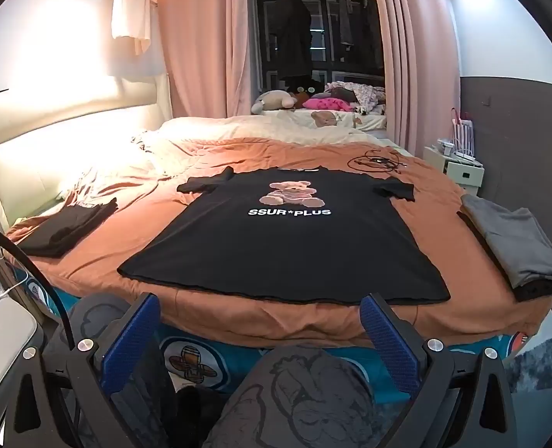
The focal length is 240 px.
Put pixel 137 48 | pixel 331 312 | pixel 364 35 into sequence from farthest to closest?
pixel 364 35
pixel 137 48
pixel 331 312

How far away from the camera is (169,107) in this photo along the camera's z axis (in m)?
1.671

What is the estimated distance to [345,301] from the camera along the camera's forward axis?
30.4cm

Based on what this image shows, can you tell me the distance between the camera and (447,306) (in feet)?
0.904

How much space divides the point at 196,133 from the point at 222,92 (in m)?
0.749

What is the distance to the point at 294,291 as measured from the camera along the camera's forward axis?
0.324 metres

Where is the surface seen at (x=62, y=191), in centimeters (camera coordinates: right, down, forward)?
(-93.5, -14.8, 73.8)

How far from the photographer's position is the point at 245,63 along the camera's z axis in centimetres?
163.0

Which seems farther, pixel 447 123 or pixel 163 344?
pixel 447 123

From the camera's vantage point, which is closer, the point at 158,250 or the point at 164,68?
the point at 158,250

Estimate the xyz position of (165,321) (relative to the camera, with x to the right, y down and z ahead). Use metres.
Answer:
(-0.176, 0.158, 0.335)

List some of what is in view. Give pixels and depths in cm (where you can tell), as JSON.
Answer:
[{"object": "tee", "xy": [282, 235]}, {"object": "bed", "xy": [108, 274], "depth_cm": 35.0}]

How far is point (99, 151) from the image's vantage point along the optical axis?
978mm

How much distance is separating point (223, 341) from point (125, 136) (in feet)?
4.642

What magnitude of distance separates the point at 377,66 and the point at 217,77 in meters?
1.578

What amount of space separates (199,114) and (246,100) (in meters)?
0.451

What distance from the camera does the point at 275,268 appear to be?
0.367 metres

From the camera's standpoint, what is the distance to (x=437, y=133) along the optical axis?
162.1 centimetres
